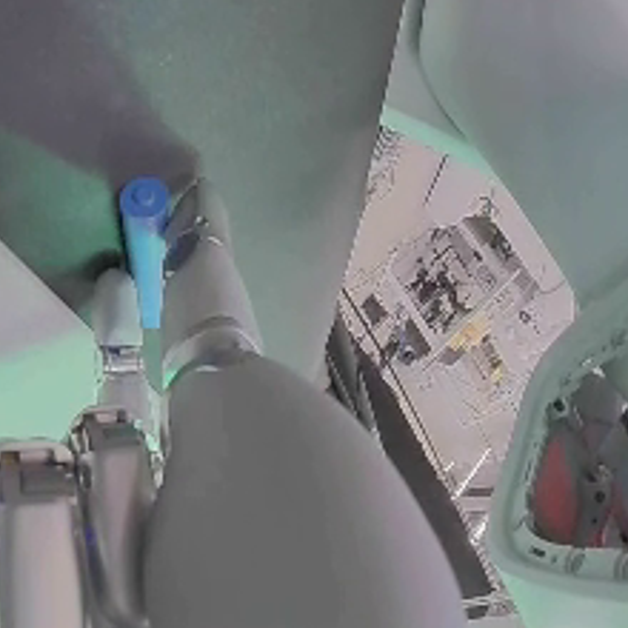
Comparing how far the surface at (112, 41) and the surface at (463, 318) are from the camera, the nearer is the surface at (112, 41).
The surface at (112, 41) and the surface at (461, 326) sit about 3099 millimeters from each other.
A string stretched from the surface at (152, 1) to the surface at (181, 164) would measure 43 millimeters.
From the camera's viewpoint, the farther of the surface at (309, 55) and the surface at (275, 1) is the surface at (309, 55).
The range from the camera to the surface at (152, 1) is 71 millimeters.
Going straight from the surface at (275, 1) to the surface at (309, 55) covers 24 millimeters.
